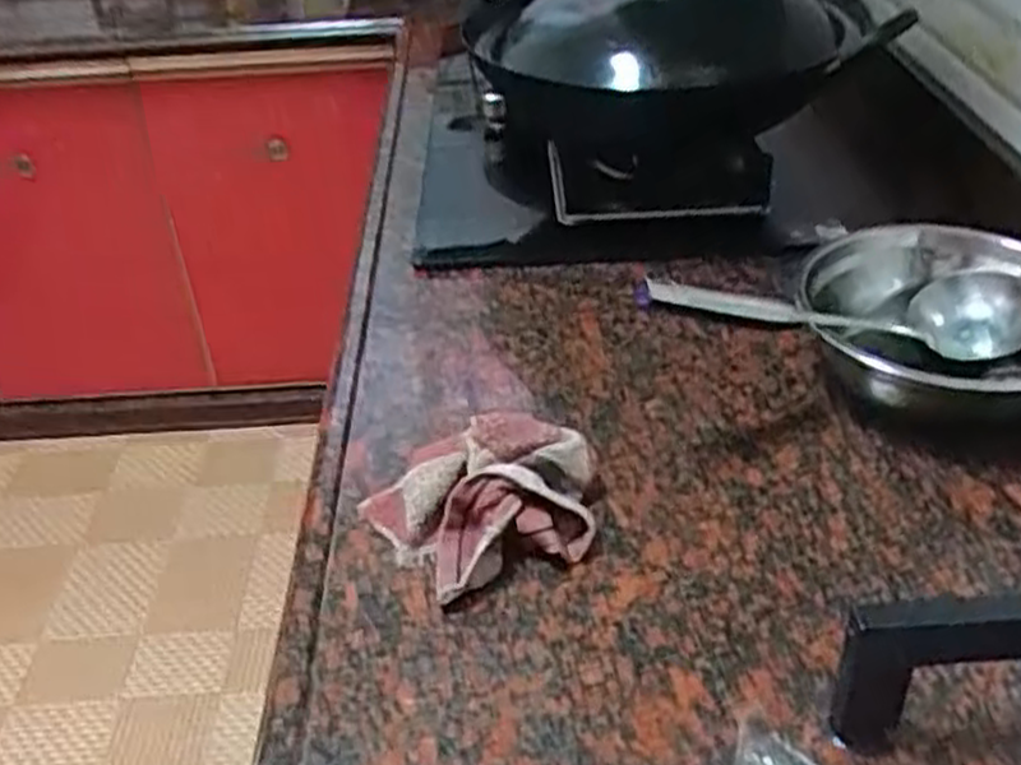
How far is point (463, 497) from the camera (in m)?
0.60
